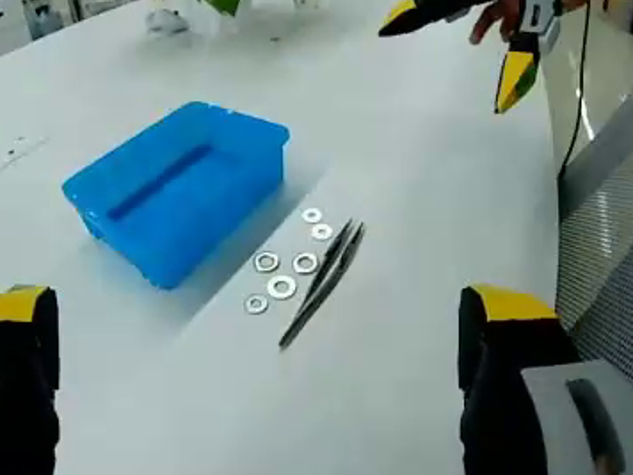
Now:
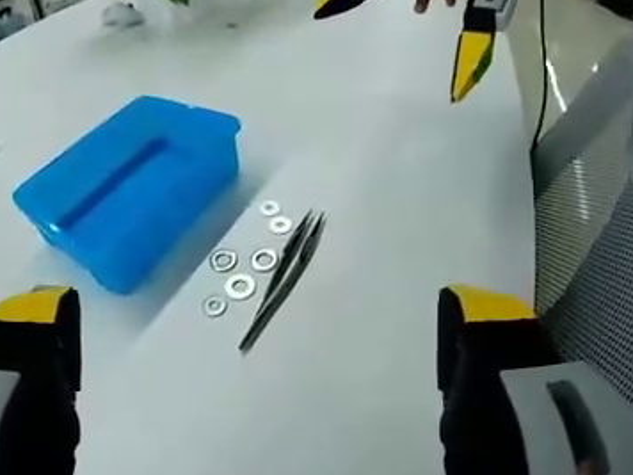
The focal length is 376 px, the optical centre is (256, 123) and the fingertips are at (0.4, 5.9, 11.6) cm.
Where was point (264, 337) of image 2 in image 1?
[302, 335]
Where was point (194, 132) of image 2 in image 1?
[243, 139]
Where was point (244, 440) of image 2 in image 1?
[276, 432]
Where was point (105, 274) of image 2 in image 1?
[150, 269]
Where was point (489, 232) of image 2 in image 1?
[518, 247]
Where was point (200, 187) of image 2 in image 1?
[246, 192]
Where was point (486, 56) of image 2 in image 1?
[528, 73]
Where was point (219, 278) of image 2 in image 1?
[261, 278]
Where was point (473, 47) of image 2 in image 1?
[517, 65]
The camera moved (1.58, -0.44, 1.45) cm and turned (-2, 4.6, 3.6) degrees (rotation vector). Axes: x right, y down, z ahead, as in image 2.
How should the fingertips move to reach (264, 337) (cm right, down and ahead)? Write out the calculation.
Match in image 1: (302, 335)
Lens distortion: large, but it has little effect on this depth
Corrected for the turn = (302, 335) rotated by (2, -4.6, -3.6) degrees = (283, 314)
Disparity in y = 314 - 337 = -23 px
Pixels from centre = 314 - 123 = 191 px
Depth = (focal length · move down - pixels from centre · move ahead) / disparity = (376 · (-0.44) - 191 · 1.45) / (-23) = (-165.44 - 276.95) / (-23) = -442.39 / (-23) = 19.2 cm
Right of the camera ≈ 0.5 cm
Down from the camera ≈ 12.4 cm
Offset = (right, down, depth) - fingertips = (0.5, 12.4, 19.2) - (0.4, 5.9, 11.6) = (0.1, 6.5, 7.6) cm
Would the fingertips close on that exact spot? no
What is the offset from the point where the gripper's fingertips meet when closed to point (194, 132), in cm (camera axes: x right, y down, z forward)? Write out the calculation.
Match in image 1: (243, 139)
Lens distortion: small
Corrected for the turn = (243, 139) rotated by (2, -4.6, -3.6) degrees = (213, 128)
Disparity in x = 213 - 194 = 19 px
Pixels from centre = 213 - 256 = -43 px
Depth = (focal length · move right - pixels from centre · move ahead) / disparity = (376 · 1.58 - (-43) · 1.45) / 19 = (594.08 - (-62.35)) / 19 = 656.43 / 19 = 34.5 cm
Right of the camera = (x - centre x) · depth / focal length = (194 - 256) · 34.5 / 376 = -5.7 cm
Down from the camera = (y - centre y) · depth / focal length = (132 - 123) · 34.5 / 376 = 0.8 cm
Offset = (right, down, depth) - fingertips = (-5.7, 0.8, 34.5) - (0.4, 5.9, 11.6) = (-6.1, -5.1, 22.9) cm
Would the fingertips close on that exact spot? no
